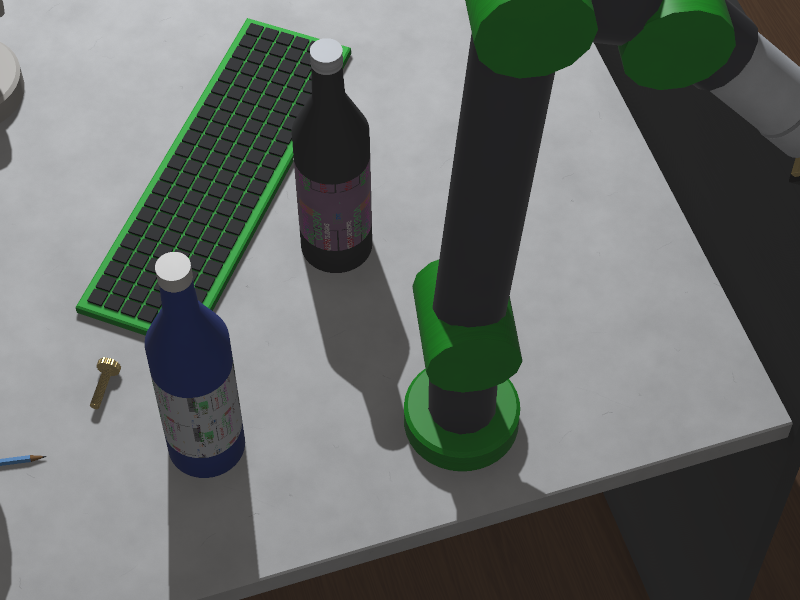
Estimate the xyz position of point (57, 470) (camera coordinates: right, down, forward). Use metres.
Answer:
(-0.333, 0.166, 1.690)

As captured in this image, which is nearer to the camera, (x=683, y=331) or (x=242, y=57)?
(x=683, y=331)

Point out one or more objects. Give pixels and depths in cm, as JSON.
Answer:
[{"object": "bolt", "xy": [107, 371], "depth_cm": 173.6}, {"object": "bottle", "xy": [332, 168], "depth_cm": 167.7}]

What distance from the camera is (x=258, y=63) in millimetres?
1966

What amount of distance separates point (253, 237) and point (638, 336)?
41.9 cm

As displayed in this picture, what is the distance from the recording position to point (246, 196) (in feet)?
6.096

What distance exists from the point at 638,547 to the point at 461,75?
0.763m

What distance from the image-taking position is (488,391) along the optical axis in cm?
162.3

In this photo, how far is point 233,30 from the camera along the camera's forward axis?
2.017 meters

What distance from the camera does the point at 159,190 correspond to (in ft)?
6.112

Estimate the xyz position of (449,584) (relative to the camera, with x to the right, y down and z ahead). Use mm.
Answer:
(69, 394, 2406)

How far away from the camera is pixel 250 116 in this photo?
1.925 meters

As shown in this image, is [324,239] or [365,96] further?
[365,96]

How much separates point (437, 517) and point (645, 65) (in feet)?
1.779

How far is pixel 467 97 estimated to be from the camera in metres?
1.303

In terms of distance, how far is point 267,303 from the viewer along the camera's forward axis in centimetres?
180.0

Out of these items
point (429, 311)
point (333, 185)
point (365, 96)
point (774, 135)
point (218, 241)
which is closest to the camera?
point (774, 135)

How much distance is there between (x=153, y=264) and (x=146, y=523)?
29.2 centimetres
